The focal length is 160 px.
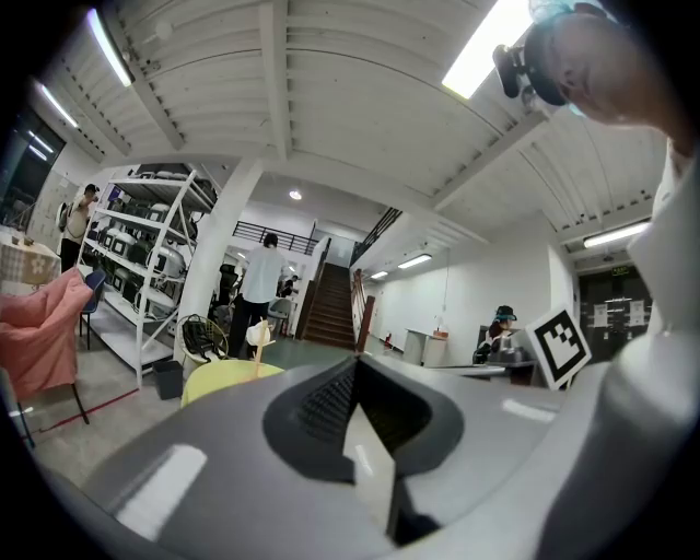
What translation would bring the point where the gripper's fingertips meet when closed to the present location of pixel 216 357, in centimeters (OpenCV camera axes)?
(-122.6, 65.5, 104.6)

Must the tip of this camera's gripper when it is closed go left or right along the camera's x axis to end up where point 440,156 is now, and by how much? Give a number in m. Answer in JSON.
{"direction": "right", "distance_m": 0.905}

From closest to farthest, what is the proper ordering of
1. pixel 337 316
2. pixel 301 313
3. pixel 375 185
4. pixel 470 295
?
pixel 375 185
pixel 470 295
pixel 301 313
pixel 337 316

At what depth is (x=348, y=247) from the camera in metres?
6.449

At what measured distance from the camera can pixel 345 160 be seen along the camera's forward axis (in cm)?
173.0

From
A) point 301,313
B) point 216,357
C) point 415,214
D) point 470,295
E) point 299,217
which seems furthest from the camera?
point 299,217

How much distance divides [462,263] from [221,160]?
13.668 feet

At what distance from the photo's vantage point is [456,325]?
8.299ft

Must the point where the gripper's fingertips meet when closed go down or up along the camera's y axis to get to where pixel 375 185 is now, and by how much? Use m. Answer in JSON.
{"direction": "up", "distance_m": 1.177}

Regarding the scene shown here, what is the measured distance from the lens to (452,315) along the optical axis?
8.833 feet

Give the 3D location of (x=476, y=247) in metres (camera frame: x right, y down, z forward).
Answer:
(2.187, -0.542, 2.474)

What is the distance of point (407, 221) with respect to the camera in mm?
2699

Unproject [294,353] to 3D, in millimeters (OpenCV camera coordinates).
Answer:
(-876, 1165, 2347)

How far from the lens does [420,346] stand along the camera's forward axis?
2.941m

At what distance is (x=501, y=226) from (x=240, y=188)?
362.6 centimetres

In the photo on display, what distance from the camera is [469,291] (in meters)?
2.448

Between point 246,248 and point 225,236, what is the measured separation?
18.693ft

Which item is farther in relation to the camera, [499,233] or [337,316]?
[337,316]

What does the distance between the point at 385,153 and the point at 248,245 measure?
6.671m

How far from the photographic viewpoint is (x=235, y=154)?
1.502 meters

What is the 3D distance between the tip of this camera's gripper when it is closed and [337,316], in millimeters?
3985

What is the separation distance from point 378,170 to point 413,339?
2.918 meters

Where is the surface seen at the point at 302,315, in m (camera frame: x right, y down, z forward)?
(-1.004, 0.758, 3.255)

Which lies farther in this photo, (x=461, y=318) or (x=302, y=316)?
(x=302, y=316)

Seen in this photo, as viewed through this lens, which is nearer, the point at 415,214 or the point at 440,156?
the point at 440,156

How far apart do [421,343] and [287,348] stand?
96.97 inches

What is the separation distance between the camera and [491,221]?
6.545 ft
